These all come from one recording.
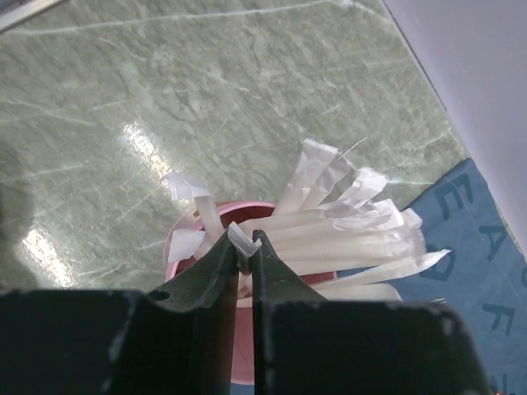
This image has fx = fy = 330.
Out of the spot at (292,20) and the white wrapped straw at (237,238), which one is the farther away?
The spot at (292,20).

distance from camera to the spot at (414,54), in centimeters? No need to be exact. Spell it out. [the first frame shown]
Forty-two centimetres.

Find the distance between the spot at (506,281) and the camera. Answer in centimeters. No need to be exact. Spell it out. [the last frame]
Forty-five centimetres.

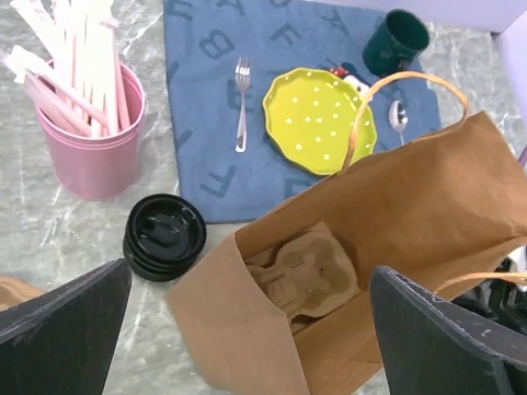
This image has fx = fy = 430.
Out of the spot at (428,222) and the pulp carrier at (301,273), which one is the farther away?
The pulp carrier at (301,273).

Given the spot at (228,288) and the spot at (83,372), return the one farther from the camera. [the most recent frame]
The spot at (228,288).

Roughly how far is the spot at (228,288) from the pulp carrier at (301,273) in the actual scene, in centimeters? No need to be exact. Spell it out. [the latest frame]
Twenty-four centimetres.

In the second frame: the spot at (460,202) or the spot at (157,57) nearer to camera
The spot at (460,202).

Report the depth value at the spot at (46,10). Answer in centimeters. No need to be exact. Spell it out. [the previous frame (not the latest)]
Thirty centimetres.

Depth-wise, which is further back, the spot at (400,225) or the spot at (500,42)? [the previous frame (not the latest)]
The spot at (500,42).

